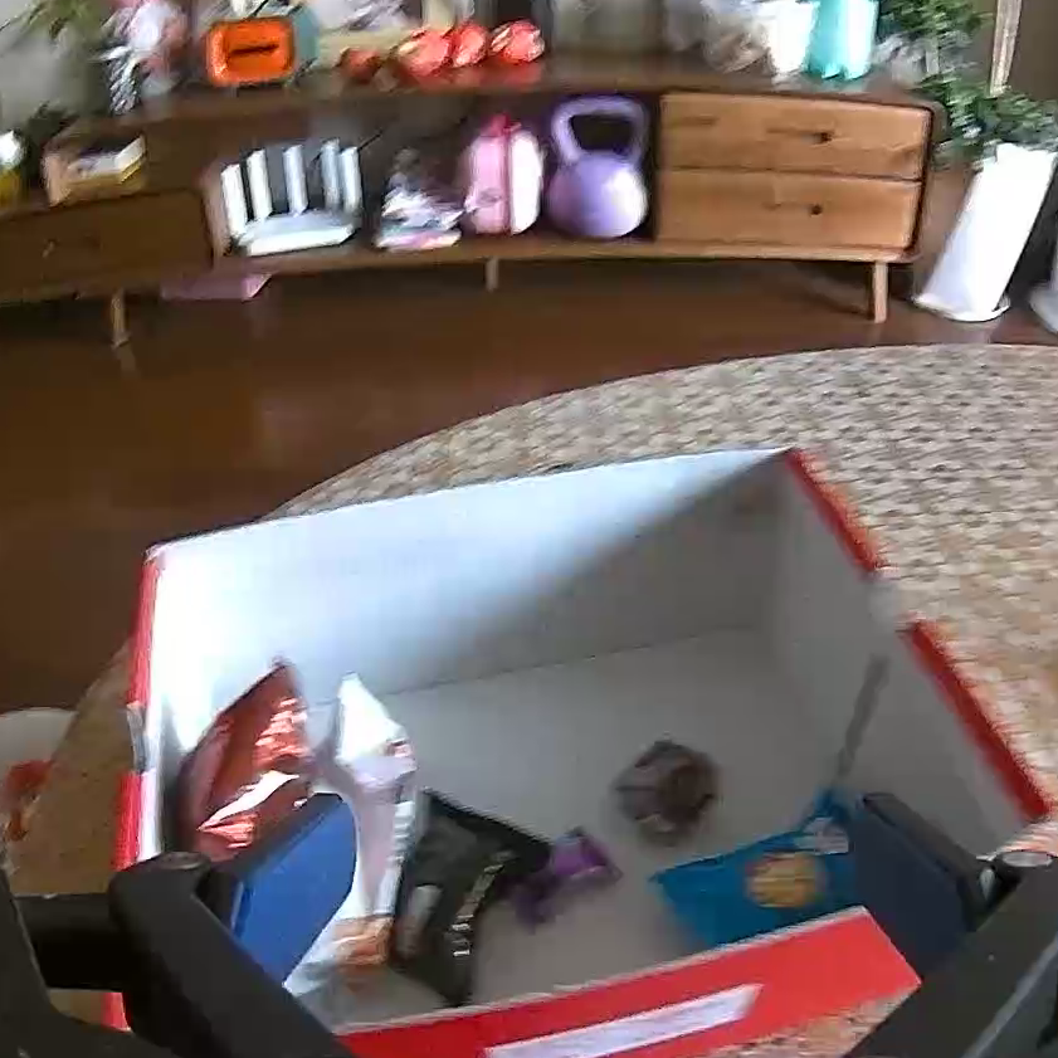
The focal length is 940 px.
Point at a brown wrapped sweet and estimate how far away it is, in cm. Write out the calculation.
Pixel: (668, 786)
Edges: (634, 825), (706, 753)
Apparent size = sqrt((706 - 634)^2 + (825 - 753)^2) = 102 px
True size: about 4.3 cm
Distance from the camera = focal length * true size / apparent size = 940 * 4.3 / 102 = 39.6 cm
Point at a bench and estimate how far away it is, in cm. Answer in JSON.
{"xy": [1056, 501], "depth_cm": 57.1}
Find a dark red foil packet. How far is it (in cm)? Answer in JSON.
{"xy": [250, 752], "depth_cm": 29.0}
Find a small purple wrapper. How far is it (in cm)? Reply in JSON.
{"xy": [571, 866], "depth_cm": 36.4}
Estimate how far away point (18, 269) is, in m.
1.571
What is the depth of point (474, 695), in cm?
43.8
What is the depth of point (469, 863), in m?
0.338
